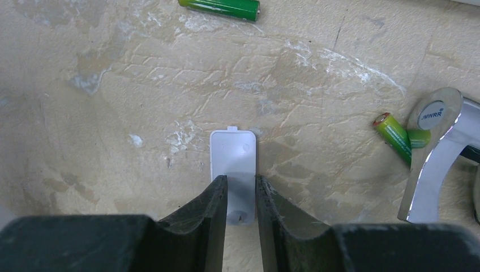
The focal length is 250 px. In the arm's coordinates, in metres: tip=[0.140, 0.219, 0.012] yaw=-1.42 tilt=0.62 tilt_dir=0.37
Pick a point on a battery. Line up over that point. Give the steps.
Battery: at (387, 126)
Spot straight below the gripper: (241, 181)
Offset right in the picture ≈ 0.078 m
Offset up in the picture ≈ 0.038 m
Picture right, in the arm's axes = (cos(yaw), sin(yaw)) = (cos(-1.42), sin(-1.42)) = (0.150, -0.989)
Picture up, in the arm's axes = (-sin(yaw), cos(yaw)) = (0.989, 0.150)
Move = offset right · picture right + offset up · picture up = 0.078 · (0.150, -0.989) + 0.038 · (0.989, 0.150) = (0.049, -0.071) m
New position = tip + move = (0.140, 0.219) + (0.049, -0.071) = (0.189, 0.148) m
Length of the move = √(0.049² + (-0.071)²) = 0.086 m
Lined up before moving (within 0.02 m)? 0.086 ≥ 0.02, so no
